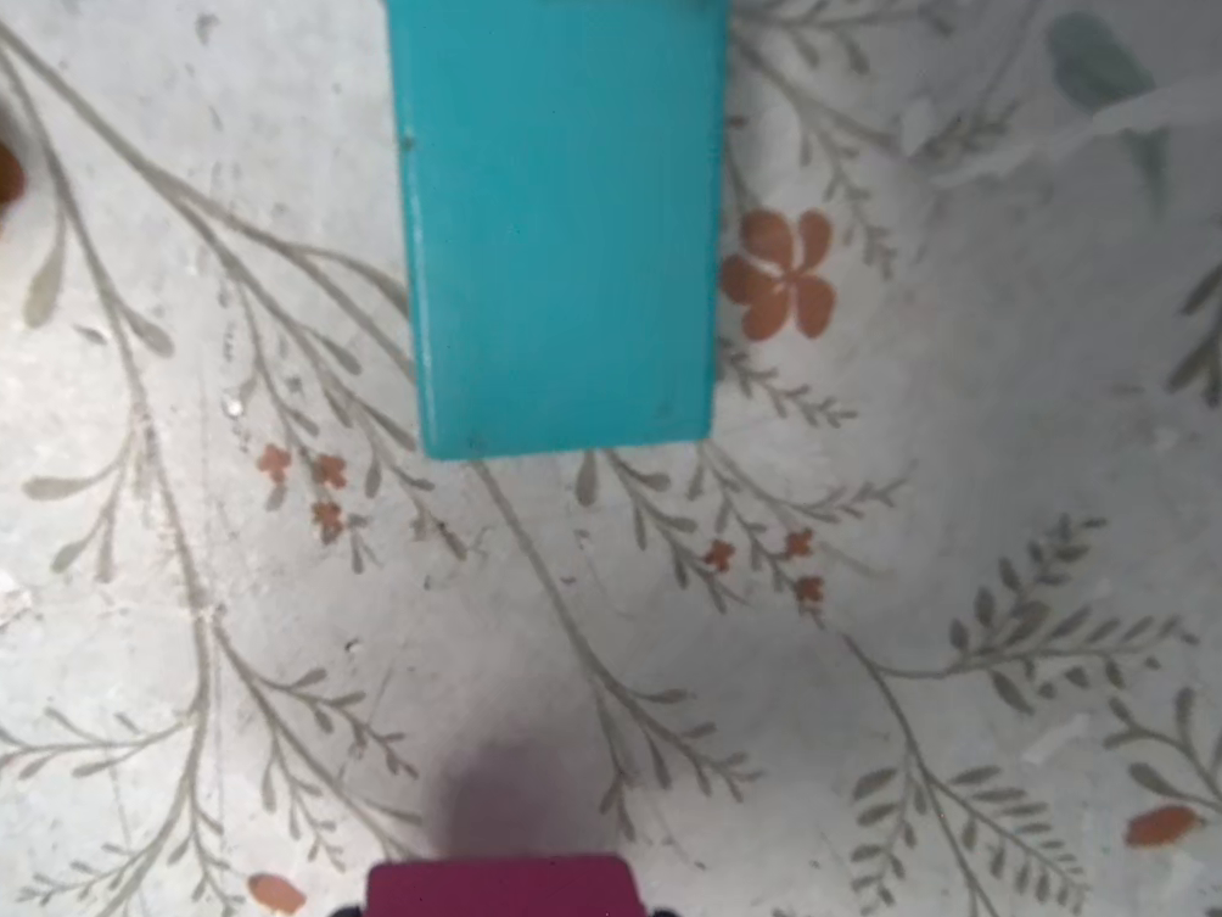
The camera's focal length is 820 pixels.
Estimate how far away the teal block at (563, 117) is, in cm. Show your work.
Actual size ≈ 2.8 cm
Endpoints: (397, 117), (722, 117)
Apparent size = 722 − 397 = 325 px
Distance from the camera = focal length × actual size / apparent size = 820 × 2.8 / 325 = 7.1 cm
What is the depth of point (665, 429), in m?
0.081
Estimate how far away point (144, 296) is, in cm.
8.7
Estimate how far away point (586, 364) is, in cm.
7.8
